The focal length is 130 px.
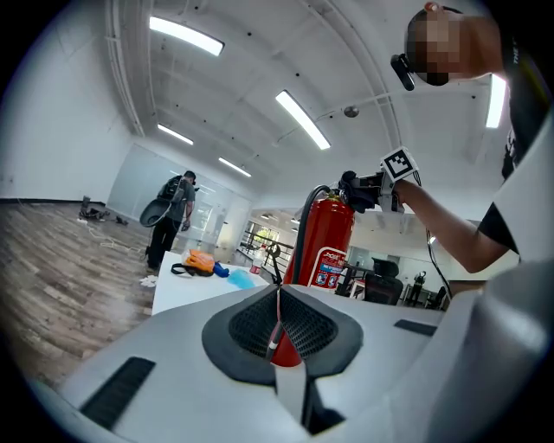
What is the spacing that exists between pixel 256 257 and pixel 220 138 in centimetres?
473.1

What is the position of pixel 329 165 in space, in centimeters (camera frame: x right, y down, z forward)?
(149.2, -162.6, 353.5)

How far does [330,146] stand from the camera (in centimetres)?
204.5

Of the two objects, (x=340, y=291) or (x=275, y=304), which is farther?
(x=340, y=291)

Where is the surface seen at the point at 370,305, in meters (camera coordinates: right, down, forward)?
(0.056, 0.052, 0.062)

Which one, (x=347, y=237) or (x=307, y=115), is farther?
(x=307, y=115)

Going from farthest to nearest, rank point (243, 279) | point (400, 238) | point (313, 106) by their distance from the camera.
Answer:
1. point (400, 238)
2. point (313, 106)
3. point (243, 279)

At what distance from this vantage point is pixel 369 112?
1701mm

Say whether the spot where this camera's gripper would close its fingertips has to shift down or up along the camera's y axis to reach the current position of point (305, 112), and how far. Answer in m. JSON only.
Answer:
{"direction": "up", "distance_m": 1.646}

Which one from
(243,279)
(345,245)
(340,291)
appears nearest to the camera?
(345,245)

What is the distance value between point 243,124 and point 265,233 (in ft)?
13.47

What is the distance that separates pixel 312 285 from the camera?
24.5cm

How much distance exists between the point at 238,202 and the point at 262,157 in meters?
2.23

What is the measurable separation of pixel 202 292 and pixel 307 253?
446 millimetres

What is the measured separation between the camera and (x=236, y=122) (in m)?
3.15

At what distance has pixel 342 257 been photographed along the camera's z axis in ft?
0.87

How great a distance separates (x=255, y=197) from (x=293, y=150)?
2.99m

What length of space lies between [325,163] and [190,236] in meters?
5.24

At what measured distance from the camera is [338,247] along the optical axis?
261 millimetres

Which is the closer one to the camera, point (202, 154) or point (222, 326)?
point (222, 326)

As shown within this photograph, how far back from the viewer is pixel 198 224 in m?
4.47

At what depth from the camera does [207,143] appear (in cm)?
419.1

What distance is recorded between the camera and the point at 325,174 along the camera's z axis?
11.804ft

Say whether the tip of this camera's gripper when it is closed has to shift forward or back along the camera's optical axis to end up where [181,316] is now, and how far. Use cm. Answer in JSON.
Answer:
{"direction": "back", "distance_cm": 5.8}

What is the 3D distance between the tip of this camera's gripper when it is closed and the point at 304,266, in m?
0.17

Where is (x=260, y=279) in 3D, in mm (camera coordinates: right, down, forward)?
(-122, 389, 826)

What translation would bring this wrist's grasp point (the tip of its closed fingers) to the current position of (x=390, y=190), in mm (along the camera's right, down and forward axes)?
(261, -126, 143)
